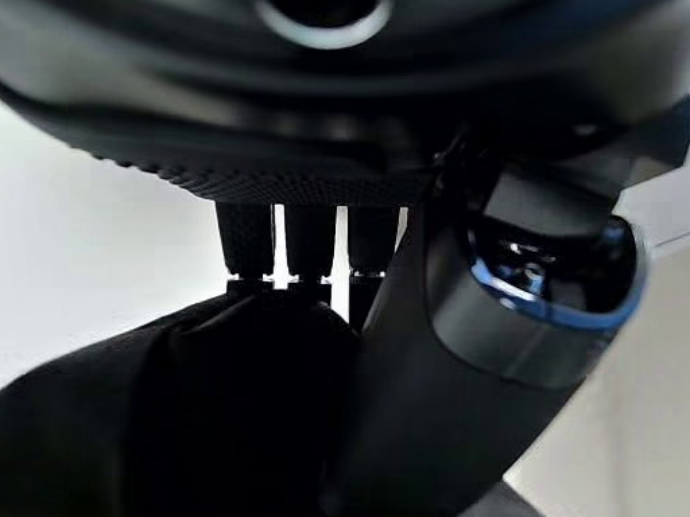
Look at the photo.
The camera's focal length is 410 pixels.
How far into the scene is point (x=427, y=267), counting from the camera?
Answer: Approx. 6 centimeters.
Determine whether point (x=298, y=273) is located at a distance greater than 7 centimeters from the camera. Write 1 for yes and 0 for no.
Answer: 1
What is the distance between point (x=427, y=267) and point (x=298, y=273), measured point to point?
Answer: Approx. 9 centimeters.
Tell me the distance between the camera and point (x=586, y=177).
Answer: Approx. 6 centimeters.
